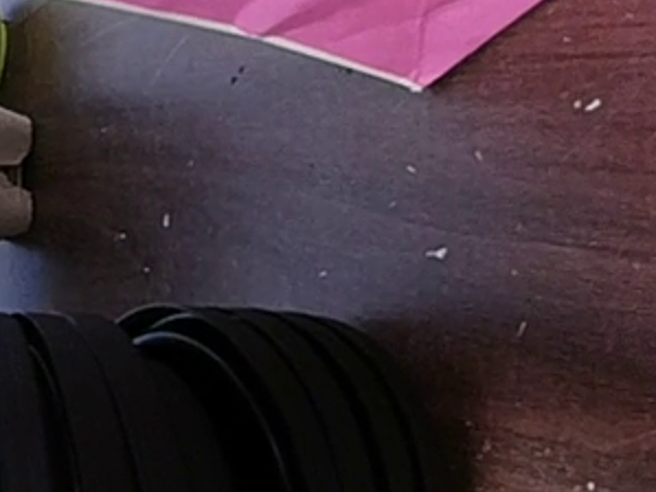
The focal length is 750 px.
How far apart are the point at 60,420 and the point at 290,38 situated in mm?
80

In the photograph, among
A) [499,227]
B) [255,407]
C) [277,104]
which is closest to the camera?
[255,407]

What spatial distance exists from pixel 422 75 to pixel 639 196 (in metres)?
0.056

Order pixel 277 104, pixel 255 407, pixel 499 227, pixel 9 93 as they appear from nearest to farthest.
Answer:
pixel 255 407
pixel 499 227
pixel 277 104
pixel 9 93

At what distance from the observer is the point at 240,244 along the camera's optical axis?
0.723 ft

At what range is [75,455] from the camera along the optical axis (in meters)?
0.106

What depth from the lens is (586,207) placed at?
0.447 feet

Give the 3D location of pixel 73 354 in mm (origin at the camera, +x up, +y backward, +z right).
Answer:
(-18, -119, -43)

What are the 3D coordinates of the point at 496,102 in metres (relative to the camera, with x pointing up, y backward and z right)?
(0.030, -0.153, 0.036)

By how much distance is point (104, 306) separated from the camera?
0.289 meters

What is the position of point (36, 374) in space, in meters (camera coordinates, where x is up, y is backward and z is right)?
(-0.021, -0.114, -0.048)

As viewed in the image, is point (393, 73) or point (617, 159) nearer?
point (617, 159)

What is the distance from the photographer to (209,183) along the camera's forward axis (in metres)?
0.236

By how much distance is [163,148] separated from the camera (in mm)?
261

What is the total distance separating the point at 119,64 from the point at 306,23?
0.185m

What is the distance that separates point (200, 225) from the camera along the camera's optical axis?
0.782 feet

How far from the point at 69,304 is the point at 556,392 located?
0.794 feet

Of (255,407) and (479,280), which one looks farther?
(479,280)

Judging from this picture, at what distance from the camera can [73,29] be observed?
0.338 meters

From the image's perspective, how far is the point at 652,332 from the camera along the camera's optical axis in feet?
0.408

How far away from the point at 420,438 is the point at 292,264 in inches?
2.75

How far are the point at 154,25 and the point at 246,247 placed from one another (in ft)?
0.356

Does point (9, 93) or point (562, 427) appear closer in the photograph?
point (562, 427)
